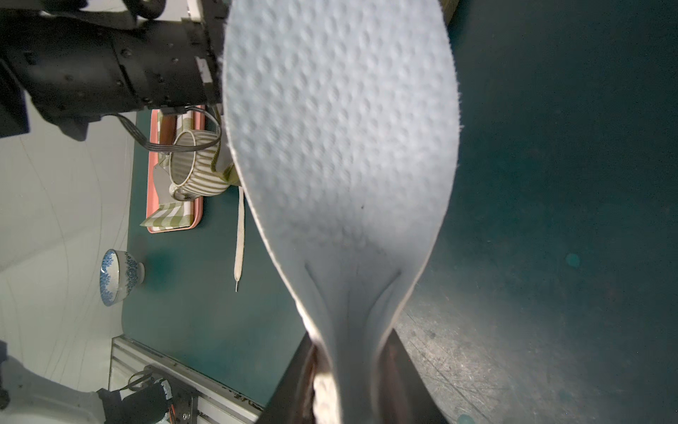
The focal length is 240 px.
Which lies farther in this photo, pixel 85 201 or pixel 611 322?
pixel 85 201

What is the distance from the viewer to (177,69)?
0.585 ft

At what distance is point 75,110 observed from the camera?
165 mm

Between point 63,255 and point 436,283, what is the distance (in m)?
0.835

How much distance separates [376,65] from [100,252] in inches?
34.08

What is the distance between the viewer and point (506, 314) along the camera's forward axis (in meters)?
0.220

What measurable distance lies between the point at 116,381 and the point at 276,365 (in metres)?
0.570

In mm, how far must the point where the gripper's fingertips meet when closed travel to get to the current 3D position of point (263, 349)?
333

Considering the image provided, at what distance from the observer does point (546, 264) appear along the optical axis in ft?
0.692

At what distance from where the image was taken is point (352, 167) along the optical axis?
0.079 m

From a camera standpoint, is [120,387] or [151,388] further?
[120,387]

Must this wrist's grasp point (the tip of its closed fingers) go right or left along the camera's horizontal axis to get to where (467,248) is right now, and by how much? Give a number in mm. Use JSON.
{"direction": "right", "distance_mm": 127}

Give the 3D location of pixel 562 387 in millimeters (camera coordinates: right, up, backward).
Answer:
(183, -139, -197)

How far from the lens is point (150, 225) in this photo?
19.64 inches

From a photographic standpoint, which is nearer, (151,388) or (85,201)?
(151,388)

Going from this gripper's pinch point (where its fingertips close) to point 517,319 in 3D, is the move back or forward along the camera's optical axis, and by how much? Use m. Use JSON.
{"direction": "forward", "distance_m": 0.121}

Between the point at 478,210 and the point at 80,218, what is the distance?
875 mm

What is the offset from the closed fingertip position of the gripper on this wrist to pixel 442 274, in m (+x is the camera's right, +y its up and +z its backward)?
(0.105, -0.014, -0.157)

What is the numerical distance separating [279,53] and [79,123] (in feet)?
0.671

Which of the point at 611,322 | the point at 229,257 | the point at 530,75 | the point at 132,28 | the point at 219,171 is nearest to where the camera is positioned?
the point at 132,28

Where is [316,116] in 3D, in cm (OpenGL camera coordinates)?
(-0.8, 2.7, -7.4)

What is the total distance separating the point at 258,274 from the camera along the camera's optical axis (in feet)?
1.268

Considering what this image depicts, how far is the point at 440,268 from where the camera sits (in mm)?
253

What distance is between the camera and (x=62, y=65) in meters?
0.150

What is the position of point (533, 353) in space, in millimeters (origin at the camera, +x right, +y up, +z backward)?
(167, -119, -207)

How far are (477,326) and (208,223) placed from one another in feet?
1.533

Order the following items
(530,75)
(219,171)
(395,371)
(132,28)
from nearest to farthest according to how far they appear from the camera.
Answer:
(395,371)
(132,28)
(530,75)
(219,171)
